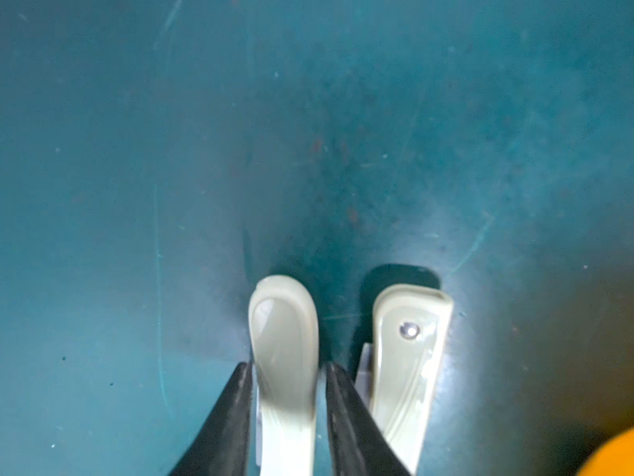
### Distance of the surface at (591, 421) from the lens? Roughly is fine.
About 4 in.

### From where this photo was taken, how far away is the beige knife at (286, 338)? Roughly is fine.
Looks like 3 in.

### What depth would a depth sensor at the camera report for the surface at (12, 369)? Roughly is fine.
Close to 4 in.

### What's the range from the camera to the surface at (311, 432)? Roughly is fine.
Maybe 4 in.

